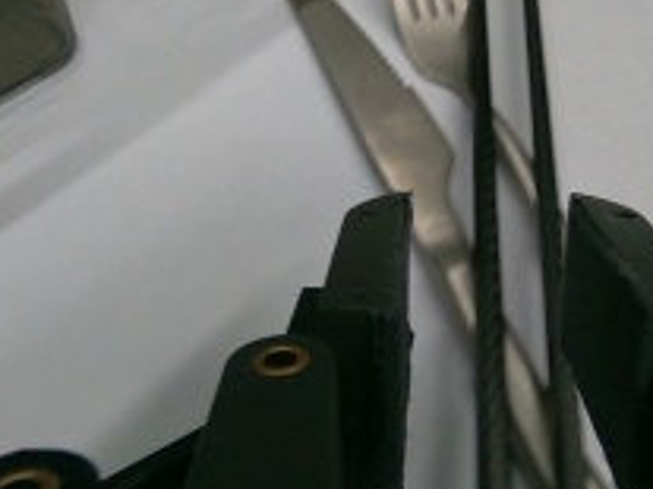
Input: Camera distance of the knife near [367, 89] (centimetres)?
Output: 18.7
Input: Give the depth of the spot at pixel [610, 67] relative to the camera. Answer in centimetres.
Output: 20.0
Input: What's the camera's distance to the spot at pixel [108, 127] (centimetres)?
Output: 18.1
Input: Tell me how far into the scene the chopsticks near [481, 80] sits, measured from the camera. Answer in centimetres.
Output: 18.9
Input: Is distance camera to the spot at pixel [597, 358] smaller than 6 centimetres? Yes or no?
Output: no
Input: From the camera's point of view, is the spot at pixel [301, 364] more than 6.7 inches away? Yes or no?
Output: no
